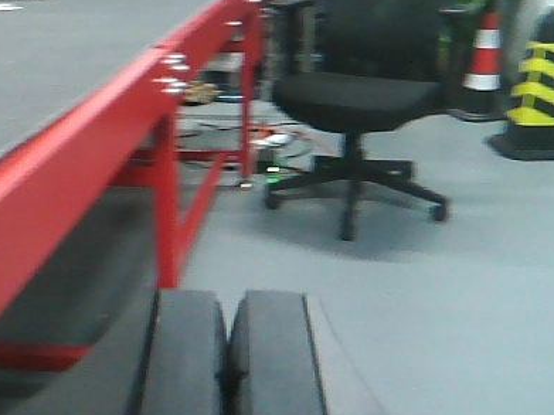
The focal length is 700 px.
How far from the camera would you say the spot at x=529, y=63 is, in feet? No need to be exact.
10
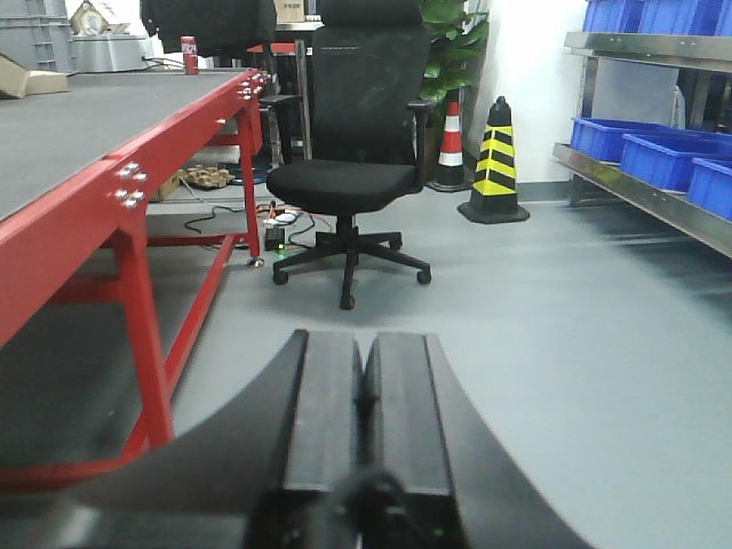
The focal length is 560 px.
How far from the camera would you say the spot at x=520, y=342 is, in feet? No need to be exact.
6
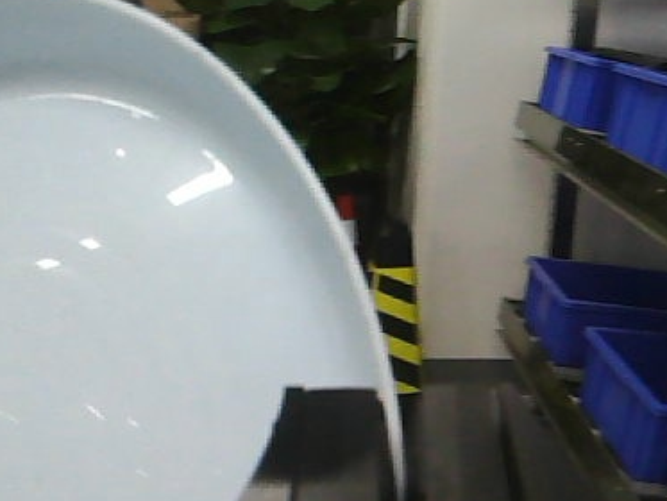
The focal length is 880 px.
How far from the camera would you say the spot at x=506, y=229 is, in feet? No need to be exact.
8
